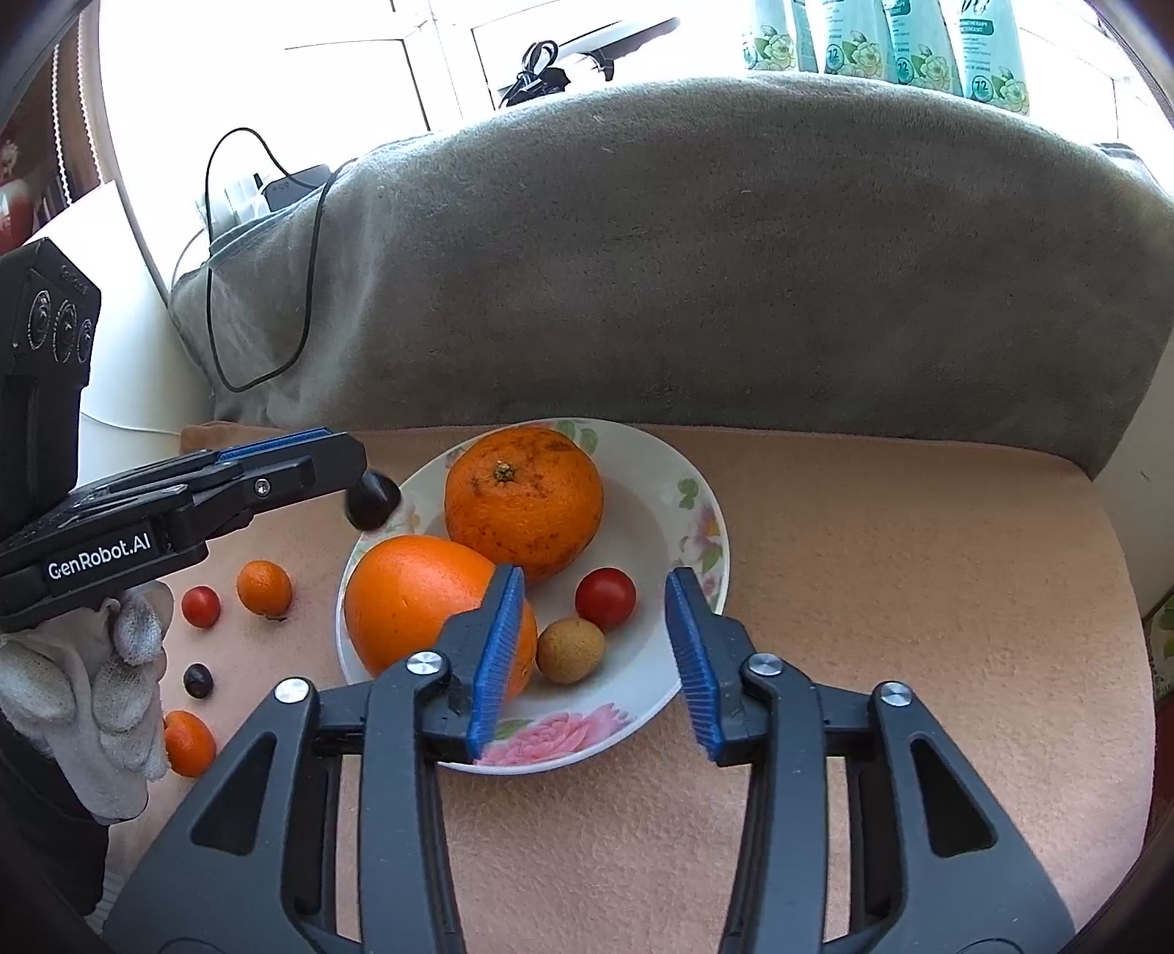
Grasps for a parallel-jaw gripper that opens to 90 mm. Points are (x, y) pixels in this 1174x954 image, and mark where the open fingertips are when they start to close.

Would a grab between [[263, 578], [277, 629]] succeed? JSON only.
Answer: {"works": true}

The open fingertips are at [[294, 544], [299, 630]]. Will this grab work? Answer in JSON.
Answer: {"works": false, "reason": "slips"}

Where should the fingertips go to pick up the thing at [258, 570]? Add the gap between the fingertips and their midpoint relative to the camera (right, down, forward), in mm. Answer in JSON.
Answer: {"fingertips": [[271, 558], [275, 644]], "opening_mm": 74, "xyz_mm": [-199, 84, 223]}

